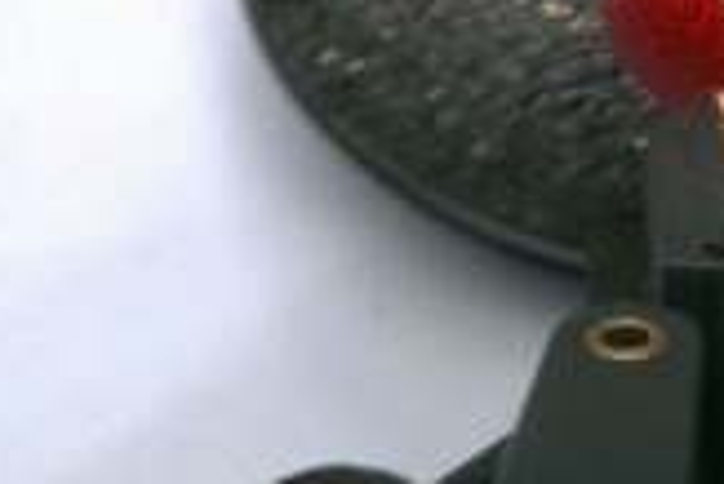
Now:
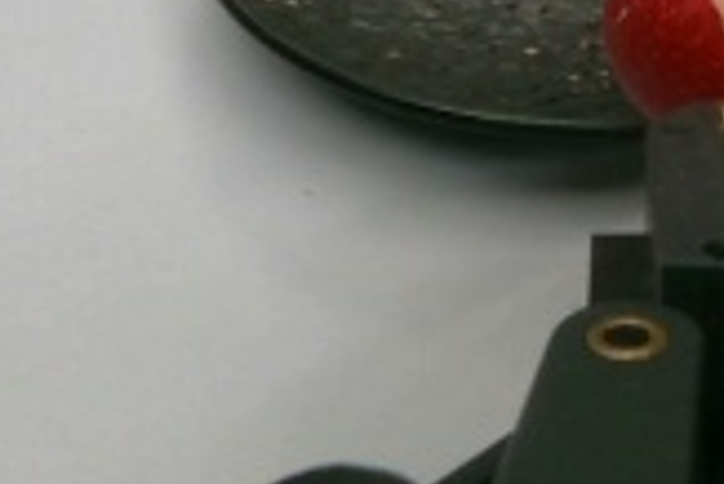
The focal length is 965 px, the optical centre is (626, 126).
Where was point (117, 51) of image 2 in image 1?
[149, 86]
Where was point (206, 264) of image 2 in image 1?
[257, 405]
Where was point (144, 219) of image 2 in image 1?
[183, 335]
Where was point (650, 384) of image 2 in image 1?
on the gripper
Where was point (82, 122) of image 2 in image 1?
[109, 188]
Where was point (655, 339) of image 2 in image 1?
on the gripper
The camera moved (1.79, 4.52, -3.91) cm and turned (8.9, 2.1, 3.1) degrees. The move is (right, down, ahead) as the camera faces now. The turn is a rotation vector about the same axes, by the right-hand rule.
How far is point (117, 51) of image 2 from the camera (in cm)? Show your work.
In image 1: (149, 86)
Lens distortion: small
Corrected for the turn = (149, 86) rotated by (-8.9, -2.1, -3.1) degrees = (103, 265)
Shift in y = 265 − 51 = 214 px
Pixels from centre = 265 − 126 = 139 px
Depth = (focal length × move down − pixels from centre × move ahead) ÷ shift = (965 × 4.52 − 139 × (-3.91)) ÷ 214 = (4361.8 − (-543.49)) ÷ 214 = 4905.29 ÷ 214 = 22.9 cm
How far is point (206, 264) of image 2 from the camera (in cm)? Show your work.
In image 1: (257, 405)
Lens distortion: small
Corrected for the turn = (257, 405) rotated by (-8.9, -2.1, -3.1) degrees = (212, 605)
Shift in y = 605 − 264 = 341 px
Pixels from centre = 605 − 126 = 479 px
Depth = (focal length × move down − pixels from centre × move ahead) ÷ shift = (965 × 4.52 − 479 × (-3.91)) ÷ 341 = (4361.8 − (-1872.89)) ÷ 341 = 6234.69 ÷ 341 = 18.3 cm
